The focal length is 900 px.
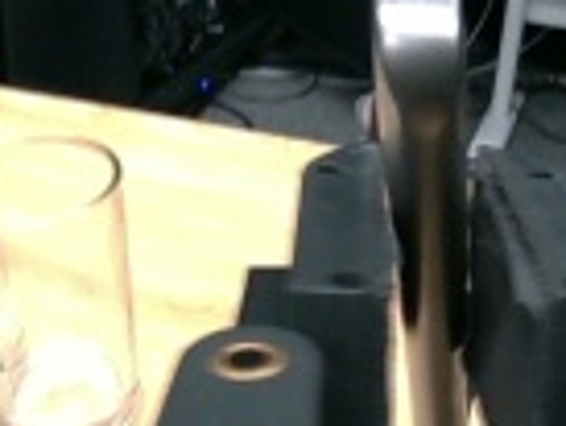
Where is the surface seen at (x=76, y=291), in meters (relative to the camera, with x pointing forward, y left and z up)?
(0.313, 0.070, -0.027)

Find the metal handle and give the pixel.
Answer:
[419, 171]

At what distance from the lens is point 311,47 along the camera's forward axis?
2.11 metres

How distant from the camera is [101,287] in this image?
0.32 m

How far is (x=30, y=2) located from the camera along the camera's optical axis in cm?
159.4

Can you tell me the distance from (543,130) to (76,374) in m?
1.73

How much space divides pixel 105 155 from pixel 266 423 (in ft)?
0.88

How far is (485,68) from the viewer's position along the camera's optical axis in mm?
2045

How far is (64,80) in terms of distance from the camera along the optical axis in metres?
1.73

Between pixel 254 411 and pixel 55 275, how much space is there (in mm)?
251

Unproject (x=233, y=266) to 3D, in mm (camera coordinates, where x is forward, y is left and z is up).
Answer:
(453, 24, -27)

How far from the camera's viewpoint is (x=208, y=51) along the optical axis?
77.39 inches

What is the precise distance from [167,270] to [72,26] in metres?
1.31

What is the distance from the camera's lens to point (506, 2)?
1953 millimetres

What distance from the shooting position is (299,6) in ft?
6.70
